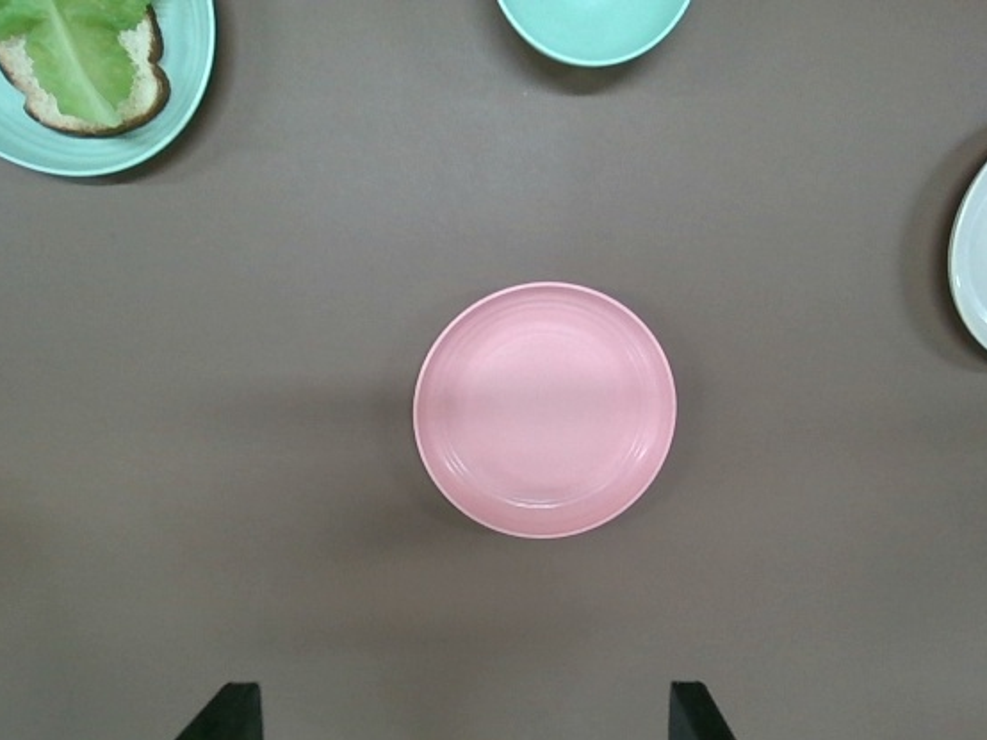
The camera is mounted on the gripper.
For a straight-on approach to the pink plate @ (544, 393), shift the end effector 1.4 inches right and 2.4 inches up.
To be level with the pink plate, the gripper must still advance 15.0 inches.
